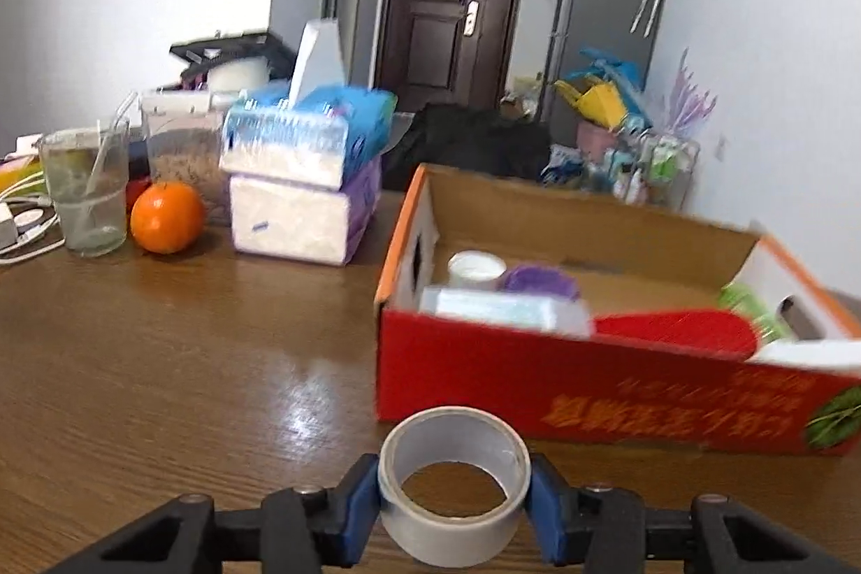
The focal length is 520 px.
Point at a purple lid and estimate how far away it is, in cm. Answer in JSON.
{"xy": [521, 280], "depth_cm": 37.8}
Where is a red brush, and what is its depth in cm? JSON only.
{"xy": [720, 333], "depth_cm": 28.0}
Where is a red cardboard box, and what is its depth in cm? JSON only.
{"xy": [630, 257], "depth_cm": 45.0}
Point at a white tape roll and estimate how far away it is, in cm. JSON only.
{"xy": [475, 438], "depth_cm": 15.6}
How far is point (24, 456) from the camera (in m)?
0.20
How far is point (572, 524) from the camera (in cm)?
10.0
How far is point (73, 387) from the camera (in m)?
0.25
